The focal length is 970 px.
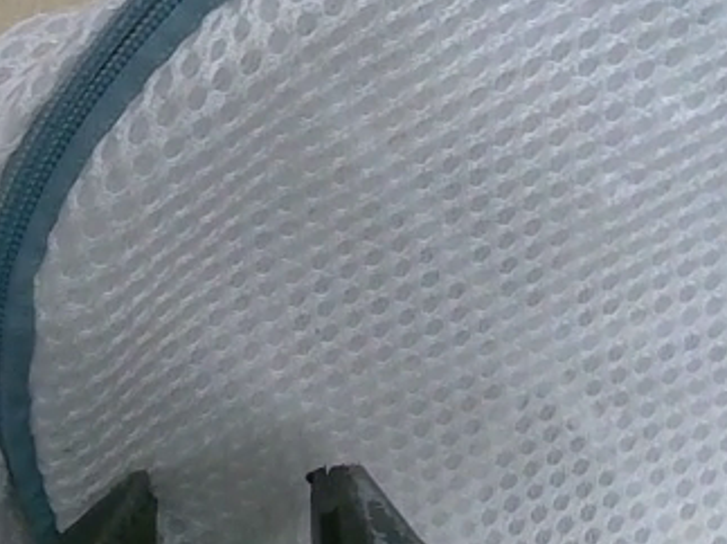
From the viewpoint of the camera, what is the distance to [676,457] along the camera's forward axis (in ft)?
0.518

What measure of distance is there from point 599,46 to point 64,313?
7.9 centimetres

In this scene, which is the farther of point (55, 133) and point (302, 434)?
point (302, 434)

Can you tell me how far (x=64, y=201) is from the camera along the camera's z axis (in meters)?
0.119

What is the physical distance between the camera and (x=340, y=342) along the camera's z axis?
0.141 meters

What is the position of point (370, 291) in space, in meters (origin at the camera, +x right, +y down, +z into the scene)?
(0.001, 0.003, 0.139)

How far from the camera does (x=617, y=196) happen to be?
0.468ft

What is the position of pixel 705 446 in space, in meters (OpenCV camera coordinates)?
(0.055, 0.028, 0.158)

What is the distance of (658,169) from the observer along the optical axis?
0.142 metres

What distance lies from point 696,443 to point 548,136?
0.059m

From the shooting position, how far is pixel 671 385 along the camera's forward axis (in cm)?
15.6

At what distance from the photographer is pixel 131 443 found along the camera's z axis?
0.448 ft

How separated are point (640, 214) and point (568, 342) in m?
0.022

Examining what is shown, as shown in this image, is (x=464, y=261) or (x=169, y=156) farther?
(x=464, y=261)

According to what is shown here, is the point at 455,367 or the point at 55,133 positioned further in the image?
the point at 455,367

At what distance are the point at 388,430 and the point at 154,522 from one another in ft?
0.129

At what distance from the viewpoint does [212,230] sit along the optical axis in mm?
127

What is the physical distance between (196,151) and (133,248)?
1.5cm

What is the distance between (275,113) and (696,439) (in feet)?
0.287

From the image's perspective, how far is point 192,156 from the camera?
0.121 m

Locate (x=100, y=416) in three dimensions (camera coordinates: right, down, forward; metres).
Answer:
(-0.037, 0.020, 0.133)
